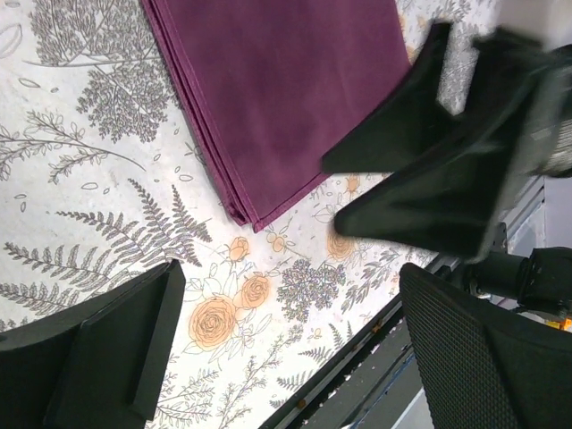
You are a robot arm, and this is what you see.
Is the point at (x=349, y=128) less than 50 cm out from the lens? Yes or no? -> Yes
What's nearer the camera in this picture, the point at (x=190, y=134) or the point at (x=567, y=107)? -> The point at (x=567, y=107)
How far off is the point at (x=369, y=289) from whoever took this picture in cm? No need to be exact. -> 41 cm
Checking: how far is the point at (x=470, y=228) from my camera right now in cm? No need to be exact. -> 19 cm
